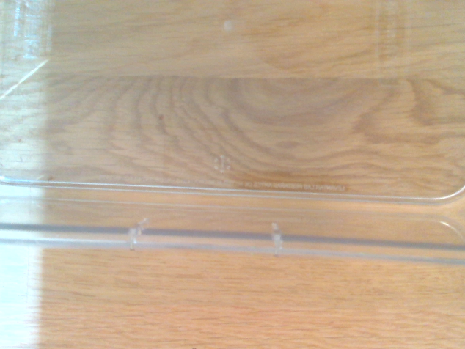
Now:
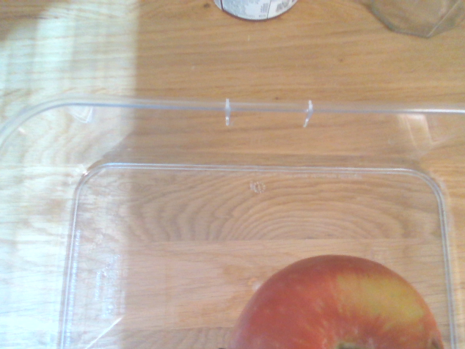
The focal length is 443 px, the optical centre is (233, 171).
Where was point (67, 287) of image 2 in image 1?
out of view
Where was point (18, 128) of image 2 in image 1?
out of view
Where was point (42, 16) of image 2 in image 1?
out of view
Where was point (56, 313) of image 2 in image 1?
out of view
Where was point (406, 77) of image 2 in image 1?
out of view
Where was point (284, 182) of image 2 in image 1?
out of view
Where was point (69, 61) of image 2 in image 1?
out of view
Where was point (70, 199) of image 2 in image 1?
out of view
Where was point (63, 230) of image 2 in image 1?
out of view
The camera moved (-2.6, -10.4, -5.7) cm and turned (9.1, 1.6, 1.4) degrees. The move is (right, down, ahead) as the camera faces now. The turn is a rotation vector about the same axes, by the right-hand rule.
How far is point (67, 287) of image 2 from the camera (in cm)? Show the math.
In image 1: out of view, so can't triangulate
Depth ≈ 24.6 cm
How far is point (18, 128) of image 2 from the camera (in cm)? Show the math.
In image 1: out of view, so can't triangulate
Depth ≈ 26.2 cm
